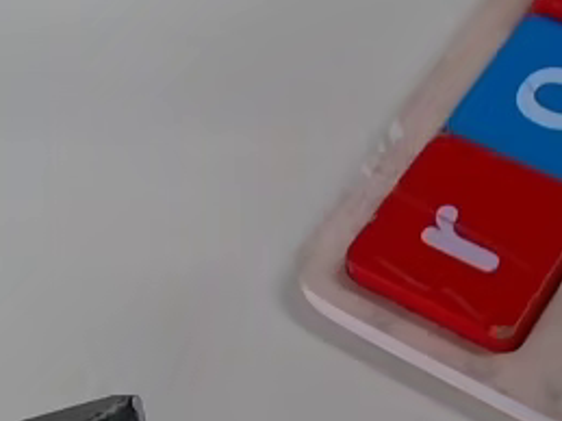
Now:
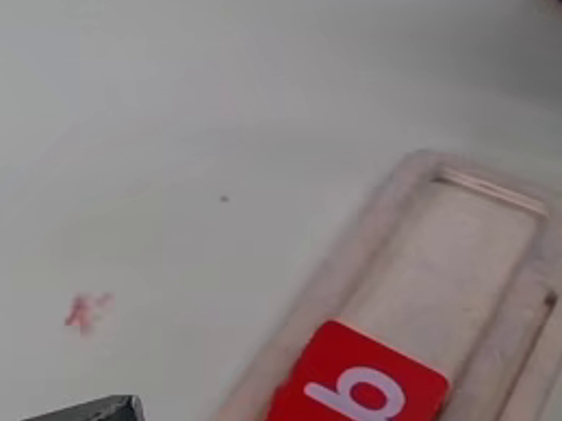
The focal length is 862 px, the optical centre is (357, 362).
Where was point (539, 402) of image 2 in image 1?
out of view
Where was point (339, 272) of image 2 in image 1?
out of view
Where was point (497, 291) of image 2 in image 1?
out of view
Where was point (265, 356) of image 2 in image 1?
out of view
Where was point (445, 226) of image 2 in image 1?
out of view
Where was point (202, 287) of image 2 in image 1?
out of view
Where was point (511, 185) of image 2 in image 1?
out of view
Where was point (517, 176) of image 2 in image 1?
out of view
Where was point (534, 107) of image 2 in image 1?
out of view
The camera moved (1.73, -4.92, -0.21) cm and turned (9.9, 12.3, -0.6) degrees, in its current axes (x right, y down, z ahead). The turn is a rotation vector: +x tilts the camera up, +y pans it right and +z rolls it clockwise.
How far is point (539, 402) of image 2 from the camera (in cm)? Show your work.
Same point in image 1: out of view, so can't triangulate
Depth ≈ 18.4 cm
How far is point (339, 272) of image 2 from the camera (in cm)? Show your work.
Same point in image 1: out of view, so can't triangulate
Depth ≈ 20.1 cm
